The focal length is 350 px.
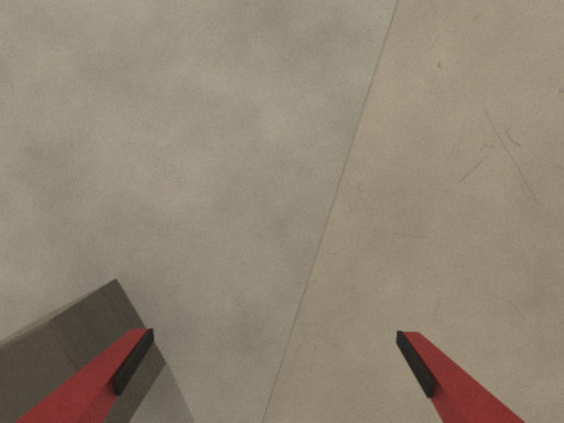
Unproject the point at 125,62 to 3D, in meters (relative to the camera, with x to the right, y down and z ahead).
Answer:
(-0.072, -0.069, 0.162)

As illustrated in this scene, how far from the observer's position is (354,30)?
158 millimetres

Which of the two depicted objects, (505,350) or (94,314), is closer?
(94,314)

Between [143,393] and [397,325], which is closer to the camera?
[143,393]

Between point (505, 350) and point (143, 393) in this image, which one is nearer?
point (143, 393)

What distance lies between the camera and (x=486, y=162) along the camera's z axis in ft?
0.538

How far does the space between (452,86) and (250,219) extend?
11.2 centimetres

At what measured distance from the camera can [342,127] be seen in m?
0.163

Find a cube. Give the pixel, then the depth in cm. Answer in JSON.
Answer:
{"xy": [71, 350], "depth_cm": 12.7}

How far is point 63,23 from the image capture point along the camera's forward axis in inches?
6.31

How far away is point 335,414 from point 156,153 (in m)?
0.159

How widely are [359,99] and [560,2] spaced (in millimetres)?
96

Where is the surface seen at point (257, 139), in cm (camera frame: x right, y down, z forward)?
(-1.2, -3.4, 16.5)

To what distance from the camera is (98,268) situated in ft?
0.571

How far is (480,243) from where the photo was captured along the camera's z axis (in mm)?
169

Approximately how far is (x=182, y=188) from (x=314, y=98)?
0.075 meters

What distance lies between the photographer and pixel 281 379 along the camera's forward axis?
0.589 ft

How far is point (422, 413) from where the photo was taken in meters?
0.180
